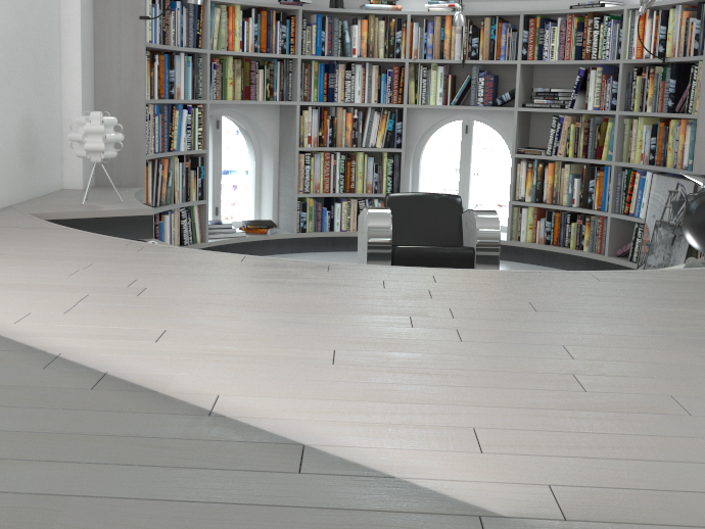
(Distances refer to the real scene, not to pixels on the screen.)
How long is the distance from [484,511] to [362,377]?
703 mm

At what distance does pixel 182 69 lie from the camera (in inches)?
261

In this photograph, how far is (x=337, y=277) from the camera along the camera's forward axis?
3298 mm

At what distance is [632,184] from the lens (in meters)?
6.81

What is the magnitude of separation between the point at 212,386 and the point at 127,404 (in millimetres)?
211

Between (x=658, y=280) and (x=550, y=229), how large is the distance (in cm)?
408

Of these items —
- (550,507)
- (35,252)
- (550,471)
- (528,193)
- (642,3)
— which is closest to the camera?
(550,507)

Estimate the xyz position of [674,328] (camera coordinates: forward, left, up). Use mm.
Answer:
(2731, -951, -188)

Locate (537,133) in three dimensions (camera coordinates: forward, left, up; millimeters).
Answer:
(7717, -1567, 1113)

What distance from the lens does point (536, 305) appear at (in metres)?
2.96

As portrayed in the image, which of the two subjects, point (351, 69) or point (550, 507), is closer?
point (550, 507)

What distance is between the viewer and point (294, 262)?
11.6 ft

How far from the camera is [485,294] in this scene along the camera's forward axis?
310 centimetres

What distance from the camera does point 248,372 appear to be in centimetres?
215

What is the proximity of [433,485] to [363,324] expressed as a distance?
1094 millimetres

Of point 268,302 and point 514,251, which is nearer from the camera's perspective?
point 268,302

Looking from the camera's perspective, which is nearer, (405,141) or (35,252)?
(35,252)

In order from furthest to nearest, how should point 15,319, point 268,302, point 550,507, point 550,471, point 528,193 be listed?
point 528,193 → point 268,302 → point 15,319 → point 550,471 → point 550,507

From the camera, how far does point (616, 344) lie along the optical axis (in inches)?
99.4

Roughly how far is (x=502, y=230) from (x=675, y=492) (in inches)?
262

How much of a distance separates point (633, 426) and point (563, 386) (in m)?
0.26

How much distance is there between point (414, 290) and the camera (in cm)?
312

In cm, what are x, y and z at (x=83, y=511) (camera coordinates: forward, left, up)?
(142, 42, -39)
